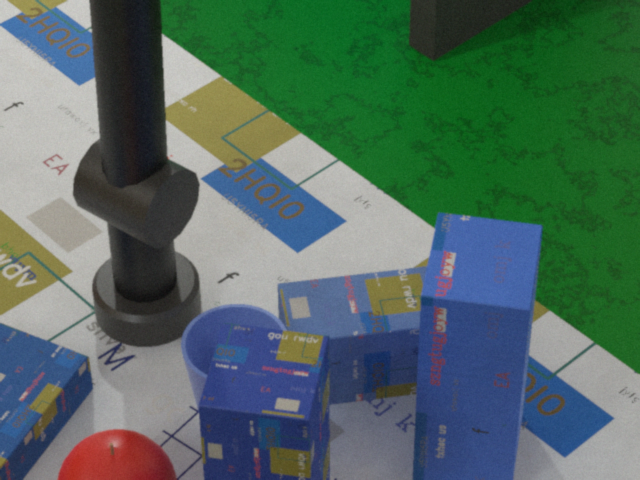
Distance of the box at (474, 347) from the lens?
Approx. 4 ft
Could you estimate how far the surface at (98, 325) is from the camera?
Approx. 5 ft
Need depth of the surface at (463, 209) from the camera.
Approx. 8 ft
Say the depth of the surface at (300, 457).
Approx. 4 ft
How far from the camera would you say the surface at (310, 457) is?
Approx. 4 ft
So is the surface at (124, 127) further from the camera than 2 ft, would you say? Return a boolean.
True
